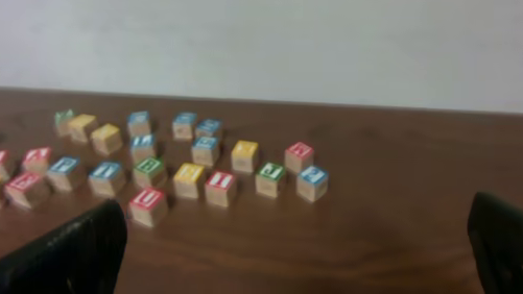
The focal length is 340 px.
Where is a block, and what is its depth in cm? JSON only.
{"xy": [148, 205], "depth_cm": 38.7}
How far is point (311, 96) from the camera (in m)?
0.64
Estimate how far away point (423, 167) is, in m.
0.49
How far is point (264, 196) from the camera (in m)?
0.44
